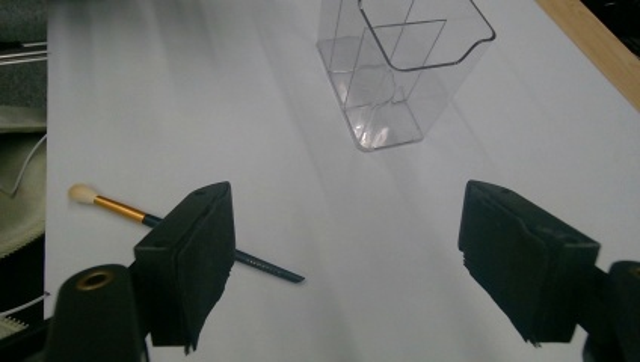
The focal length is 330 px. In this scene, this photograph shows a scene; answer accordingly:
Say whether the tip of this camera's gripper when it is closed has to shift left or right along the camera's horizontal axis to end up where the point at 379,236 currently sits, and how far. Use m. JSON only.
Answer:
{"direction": "right", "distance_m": 0.033}

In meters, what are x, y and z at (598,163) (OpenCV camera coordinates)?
(0.241, -0.015, 0.281)

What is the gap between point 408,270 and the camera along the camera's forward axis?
0.720 ft

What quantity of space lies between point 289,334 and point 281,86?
0.19m

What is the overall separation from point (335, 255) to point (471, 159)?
0.463ft

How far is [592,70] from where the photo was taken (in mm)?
336

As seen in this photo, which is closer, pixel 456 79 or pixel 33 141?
pixel 456 79

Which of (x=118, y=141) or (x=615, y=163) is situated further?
(x=615, y=163)

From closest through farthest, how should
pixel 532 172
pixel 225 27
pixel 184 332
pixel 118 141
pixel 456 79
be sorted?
pixel 184 332 → pixel 456 79 → pixel 118 141 → pixel 532 172 → pixel 225 27

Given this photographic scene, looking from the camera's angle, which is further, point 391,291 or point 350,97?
point 350,97

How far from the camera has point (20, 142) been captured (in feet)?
0.91

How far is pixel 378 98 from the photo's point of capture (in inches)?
7.97

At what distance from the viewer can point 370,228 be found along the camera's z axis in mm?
230

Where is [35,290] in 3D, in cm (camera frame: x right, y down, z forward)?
(-18.5, 7.1, 21.2)

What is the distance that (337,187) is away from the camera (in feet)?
0.79

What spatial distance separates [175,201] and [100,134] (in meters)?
0.08

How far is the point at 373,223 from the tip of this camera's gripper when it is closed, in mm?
126

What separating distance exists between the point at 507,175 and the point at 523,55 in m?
0.15

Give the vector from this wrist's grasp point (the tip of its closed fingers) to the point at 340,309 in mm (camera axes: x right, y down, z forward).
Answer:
(4, 74, 91)

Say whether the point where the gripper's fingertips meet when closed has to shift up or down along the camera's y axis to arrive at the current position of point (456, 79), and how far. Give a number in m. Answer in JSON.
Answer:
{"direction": "up", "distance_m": 0.070}

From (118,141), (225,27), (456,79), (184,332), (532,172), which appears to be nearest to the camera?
(184,332)

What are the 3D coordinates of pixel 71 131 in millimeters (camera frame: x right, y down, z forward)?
(-181, -36, 237)

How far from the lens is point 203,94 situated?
0.874 ft

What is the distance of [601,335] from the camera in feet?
0.20

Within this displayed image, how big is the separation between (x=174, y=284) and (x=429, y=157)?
23.4 cm

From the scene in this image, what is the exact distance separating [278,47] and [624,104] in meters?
0.34

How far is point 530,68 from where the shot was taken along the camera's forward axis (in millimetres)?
327
